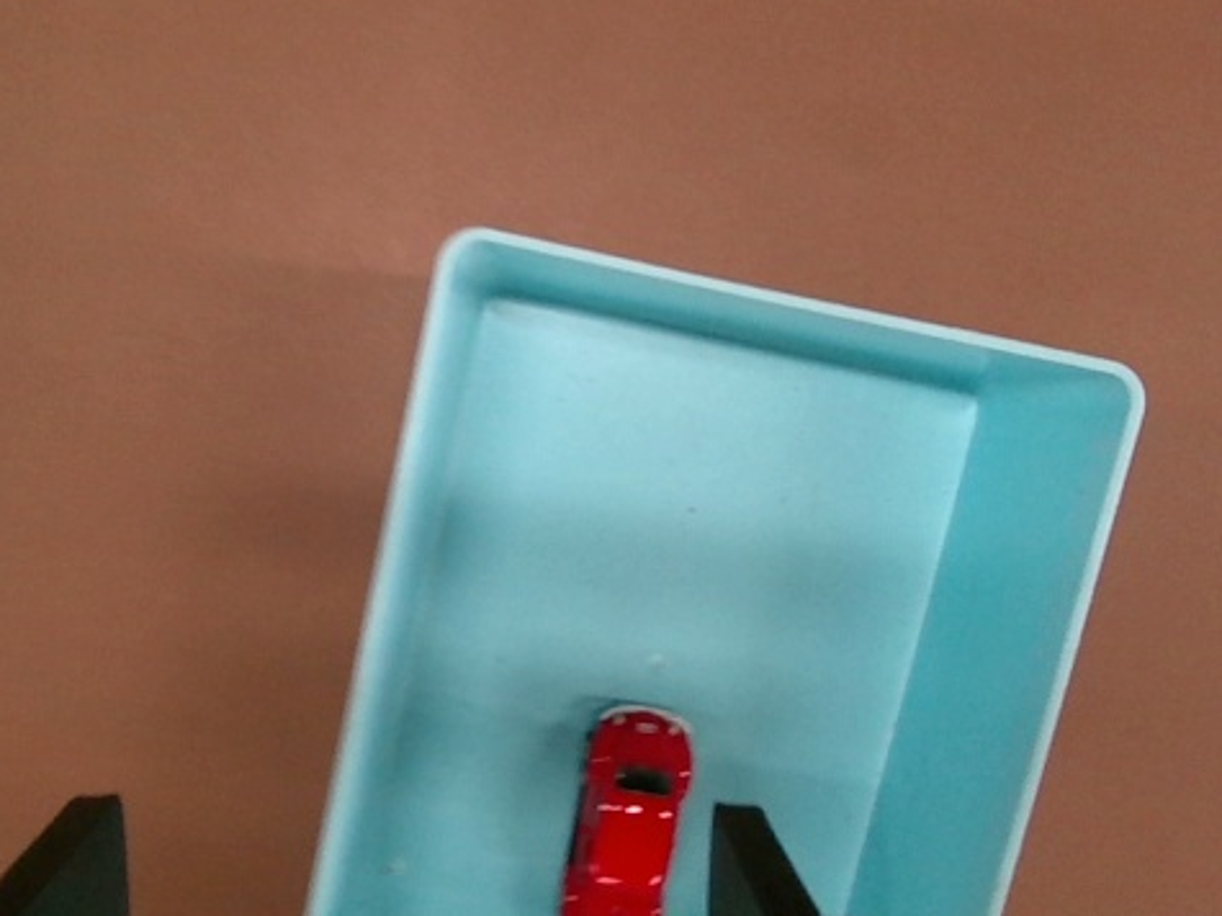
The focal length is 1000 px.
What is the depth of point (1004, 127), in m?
0.41
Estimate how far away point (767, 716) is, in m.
0.44
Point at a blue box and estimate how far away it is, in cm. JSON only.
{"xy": [803, 526], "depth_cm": 43.3}
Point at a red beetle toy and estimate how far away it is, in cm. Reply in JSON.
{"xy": [636, 778], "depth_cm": 40.1}
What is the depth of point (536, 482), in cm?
43.6
